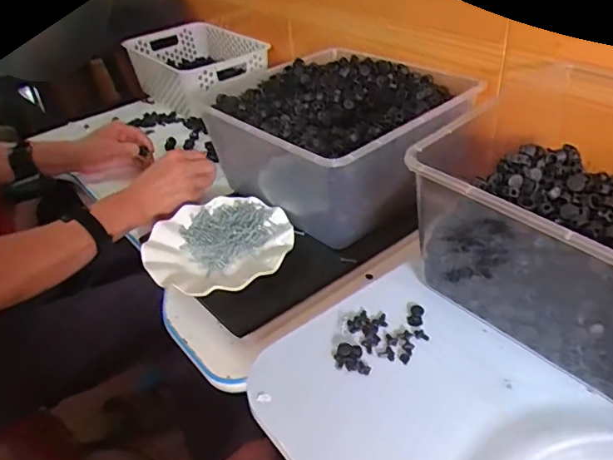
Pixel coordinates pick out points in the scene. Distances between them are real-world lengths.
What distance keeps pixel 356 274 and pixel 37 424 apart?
2.394ft

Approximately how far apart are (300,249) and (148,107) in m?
0.678

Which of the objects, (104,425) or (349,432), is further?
(104,425)

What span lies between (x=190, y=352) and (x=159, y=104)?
76.8 cm

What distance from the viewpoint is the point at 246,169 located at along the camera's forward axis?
772 millimetres

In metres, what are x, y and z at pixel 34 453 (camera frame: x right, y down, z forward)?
(-0.535, 0.440, 1.039)

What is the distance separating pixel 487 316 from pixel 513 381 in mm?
62

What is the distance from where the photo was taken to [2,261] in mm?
541

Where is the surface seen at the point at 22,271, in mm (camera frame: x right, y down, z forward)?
(-308, 45, 571)

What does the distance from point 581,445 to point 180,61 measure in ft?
3.910

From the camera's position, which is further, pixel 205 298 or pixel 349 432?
pixel 205 298

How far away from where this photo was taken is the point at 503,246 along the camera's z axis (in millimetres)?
514

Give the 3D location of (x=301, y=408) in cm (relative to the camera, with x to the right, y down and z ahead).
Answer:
(-0.4, 14.5, 42.9)

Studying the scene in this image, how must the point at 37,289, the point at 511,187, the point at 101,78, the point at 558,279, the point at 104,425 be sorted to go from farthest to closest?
the point at 101,78 → the point at 104,425 → the point at 37,289 → the point at 511,187 → the point at 558,279

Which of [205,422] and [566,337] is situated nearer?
[566,337]

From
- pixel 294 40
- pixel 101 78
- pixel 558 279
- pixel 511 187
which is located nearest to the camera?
pixel 558 279

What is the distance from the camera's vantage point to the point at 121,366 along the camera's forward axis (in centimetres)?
92.6

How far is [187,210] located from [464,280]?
0.399m

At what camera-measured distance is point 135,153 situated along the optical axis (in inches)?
35.65

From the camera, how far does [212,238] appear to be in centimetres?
69.3

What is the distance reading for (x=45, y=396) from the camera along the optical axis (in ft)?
2.729

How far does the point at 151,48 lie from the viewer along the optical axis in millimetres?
1235

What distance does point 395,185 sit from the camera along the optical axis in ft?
2.138
